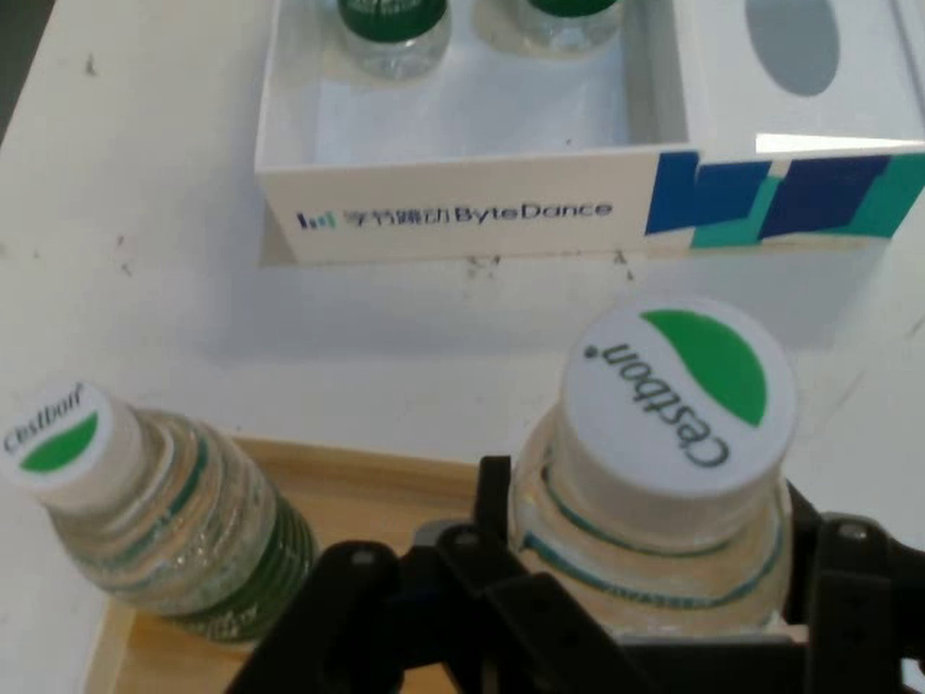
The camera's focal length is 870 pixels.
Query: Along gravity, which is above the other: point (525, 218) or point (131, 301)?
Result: Point (525, 218) is higher.
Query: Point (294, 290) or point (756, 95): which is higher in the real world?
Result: Point (756, 95) is higher.
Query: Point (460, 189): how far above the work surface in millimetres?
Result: It's 61 millimetres up.
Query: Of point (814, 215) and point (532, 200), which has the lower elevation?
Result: Point (814, 215) is lower.
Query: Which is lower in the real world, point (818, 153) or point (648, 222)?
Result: Point (648, 222) is lower.
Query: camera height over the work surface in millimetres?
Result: It's 389 millimetres up.
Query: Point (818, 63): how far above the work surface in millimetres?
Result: Its height is 75 millimetres.
